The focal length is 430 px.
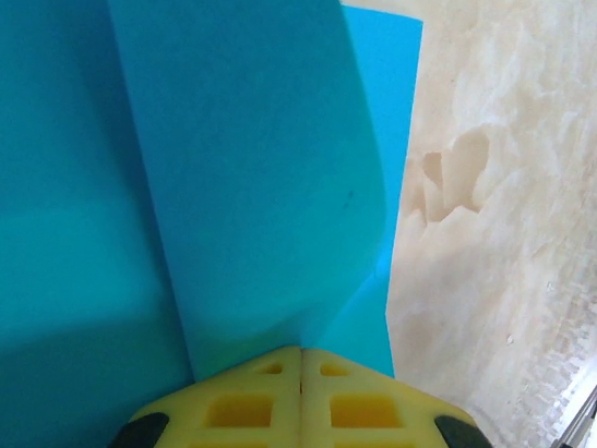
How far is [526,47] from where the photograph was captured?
0.136m

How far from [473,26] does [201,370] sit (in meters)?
0.105

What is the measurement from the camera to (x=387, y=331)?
0.117m

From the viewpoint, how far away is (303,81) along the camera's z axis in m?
0.064

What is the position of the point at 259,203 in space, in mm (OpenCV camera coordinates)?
(-6, -3, 68)

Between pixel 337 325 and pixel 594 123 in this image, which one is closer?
pixel 337 325

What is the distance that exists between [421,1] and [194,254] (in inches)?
2.89

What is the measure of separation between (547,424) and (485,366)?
243mm

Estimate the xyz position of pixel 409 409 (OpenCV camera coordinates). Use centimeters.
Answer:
(1.7, 2.9, 6.7)

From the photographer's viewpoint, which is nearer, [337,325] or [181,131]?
[181,131]

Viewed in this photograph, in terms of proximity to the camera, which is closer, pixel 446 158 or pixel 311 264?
pixel 311 264

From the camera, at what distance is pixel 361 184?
0.265 ft

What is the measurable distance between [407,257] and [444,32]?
0.058 meters

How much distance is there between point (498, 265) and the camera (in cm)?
17.3

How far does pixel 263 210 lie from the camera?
2.71 inches

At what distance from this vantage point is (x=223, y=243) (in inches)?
2.63

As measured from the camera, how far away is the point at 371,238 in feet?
0.291

